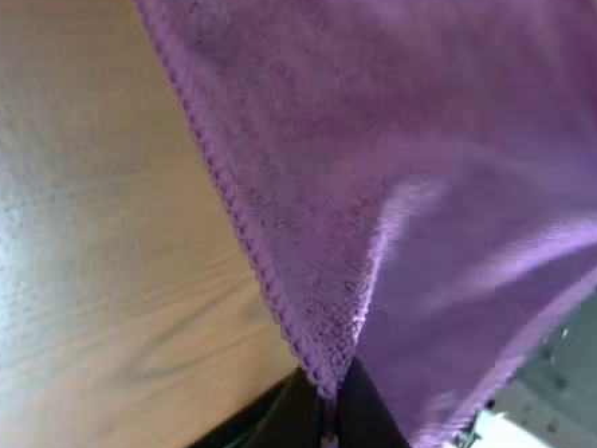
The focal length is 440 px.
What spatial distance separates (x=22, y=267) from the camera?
181 mm

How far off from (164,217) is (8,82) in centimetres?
9.1

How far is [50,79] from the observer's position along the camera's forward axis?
0.147 metres

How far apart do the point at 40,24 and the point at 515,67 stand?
19.1 cm

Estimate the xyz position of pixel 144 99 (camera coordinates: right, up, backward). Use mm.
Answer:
(-60, 48, -174)

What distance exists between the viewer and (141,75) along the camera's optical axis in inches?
6.57

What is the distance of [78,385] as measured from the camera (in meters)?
0.247

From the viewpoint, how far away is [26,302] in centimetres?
19.2

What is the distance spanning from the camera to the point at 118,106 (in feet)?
0.553

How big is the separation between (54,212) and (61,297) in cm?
4.7

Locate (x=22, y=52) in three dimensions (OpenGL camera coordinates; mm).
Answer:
(-84, 52, -138)

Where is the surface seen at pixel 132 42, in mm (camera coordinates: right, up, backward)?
(-59, 64, -158)

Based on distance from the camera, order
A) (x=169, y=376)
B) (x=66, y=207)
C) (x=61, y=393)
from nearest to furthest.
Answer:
(x=66, y=207)
(x=61, y=393)
(x=169, y=376)

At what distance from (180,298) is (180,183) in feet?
0.275

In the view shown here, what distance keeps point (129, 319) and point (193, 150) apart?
10.4cm

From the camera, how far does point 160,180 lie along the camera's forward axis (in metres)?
0.203

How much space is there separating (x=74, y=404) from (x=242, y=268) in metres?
0.121

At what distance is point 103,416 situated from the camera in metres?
0.282

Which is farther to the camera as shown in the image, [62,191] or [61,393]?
[61,393]

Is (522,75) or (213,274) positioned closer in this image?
(522,75)

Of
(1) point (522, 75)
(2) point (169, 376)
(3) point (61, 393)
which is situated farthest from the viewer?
(2) point (169, 376)

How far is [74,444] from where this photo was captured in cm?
27.6

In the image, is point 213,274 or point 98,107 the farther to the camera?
point 213,274
